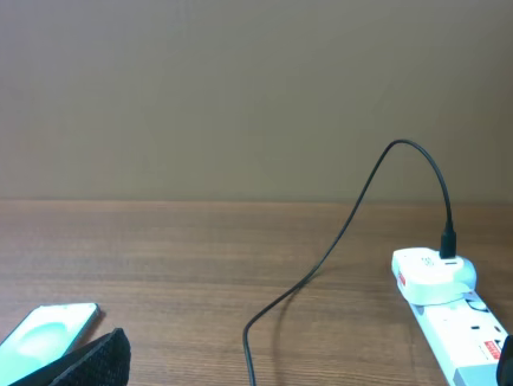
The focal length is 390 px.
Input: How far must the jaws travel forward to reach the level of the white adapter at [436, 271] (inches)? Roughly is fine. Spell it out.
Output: Nine inches.
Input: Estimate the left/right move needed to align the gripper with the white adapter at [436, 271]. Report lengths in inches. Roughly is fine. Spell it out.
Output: Right: four inches.
